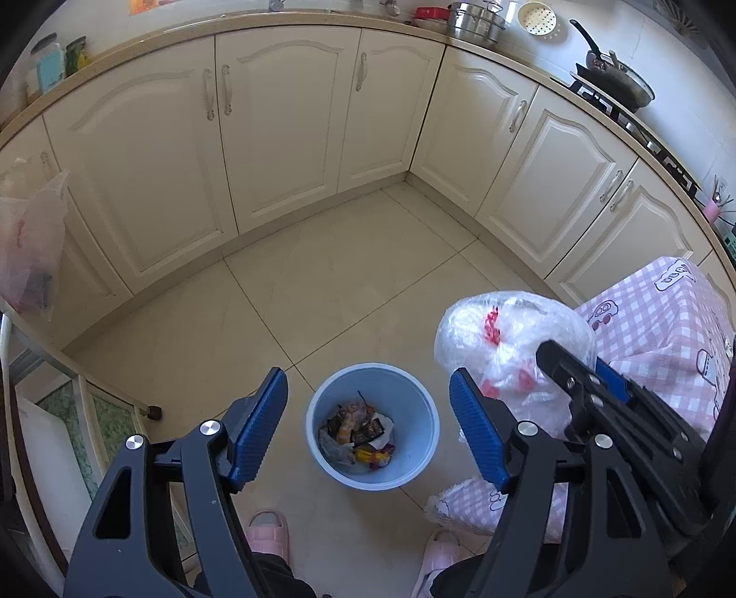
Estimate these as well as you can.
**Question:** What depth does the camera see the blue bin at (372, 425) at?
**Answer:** 66.5 centimetres from the camera.

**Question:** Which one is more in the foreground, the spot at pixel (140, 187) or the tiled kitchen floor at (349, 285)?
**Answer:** The spot at pixel (140, 187), I think.

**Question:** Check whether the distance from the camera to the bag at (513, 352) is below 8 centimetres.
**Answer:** no

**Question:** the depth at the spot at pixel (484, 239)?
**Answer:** Depth: 118.9 centimetres.

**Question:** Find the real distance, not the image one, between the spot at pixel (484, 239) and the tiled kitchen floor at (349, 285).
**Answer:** 66.9 centimetres

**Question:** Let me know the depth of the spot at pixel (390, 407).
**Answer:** Around 65.1 centimetres.

